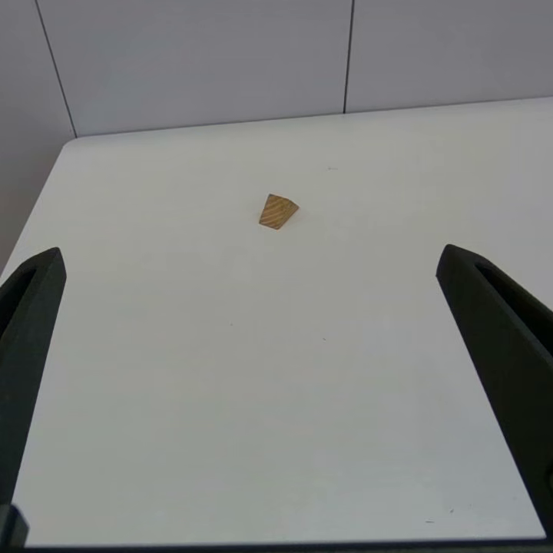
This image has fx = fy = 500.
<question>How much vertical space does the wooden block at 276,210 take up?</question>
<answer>In this pose, the height of the wooden block at 276,210 is 0.020 metres.</answer>
